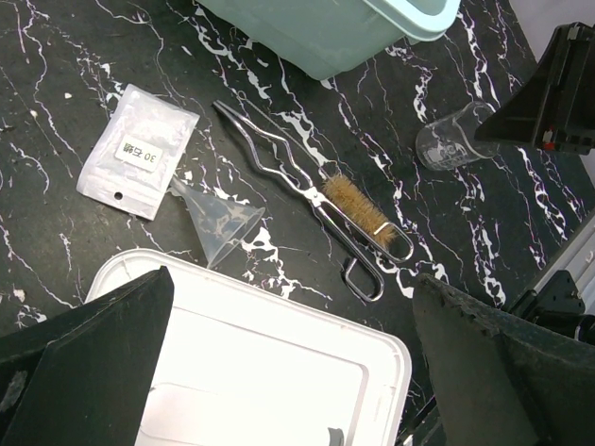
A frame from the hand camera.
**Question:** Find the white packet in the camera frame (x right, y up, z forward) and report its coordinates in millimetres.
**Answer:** (-122, 50, 303)

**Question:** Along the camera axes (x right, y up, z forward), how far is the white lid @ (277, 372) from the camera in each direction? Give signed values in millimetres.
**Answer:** (-16, -121, 346)

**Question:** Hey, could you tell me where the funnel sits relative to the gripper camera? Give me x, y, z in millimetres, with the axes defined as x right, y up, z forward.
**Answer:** (-60, 9, 343)

